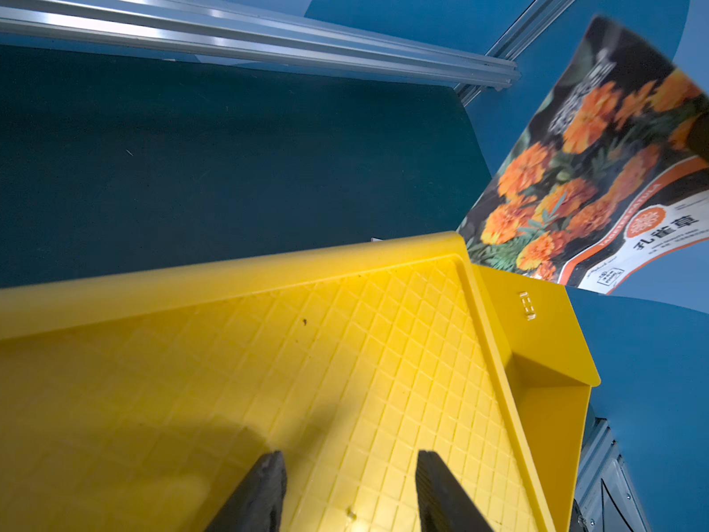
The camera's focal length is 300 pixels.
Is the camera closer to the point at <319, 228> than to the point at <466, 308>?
Nope.
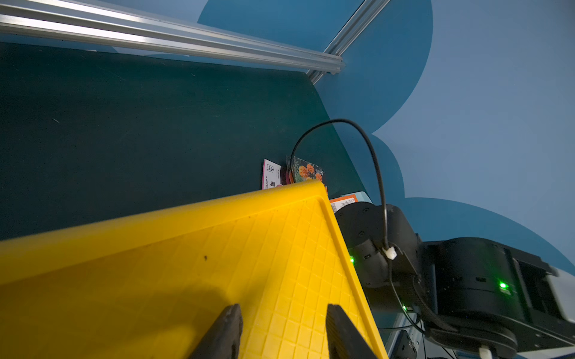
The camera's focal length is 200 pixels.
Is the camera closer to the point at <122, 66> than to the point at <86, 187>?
Nope.
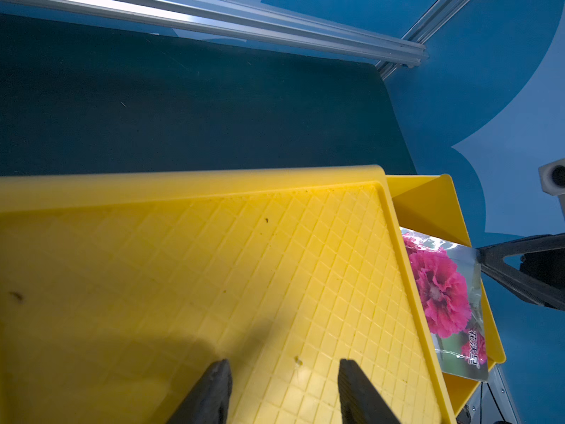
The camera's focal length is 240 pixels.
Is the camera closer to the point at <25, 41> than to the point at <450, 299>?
Nope.
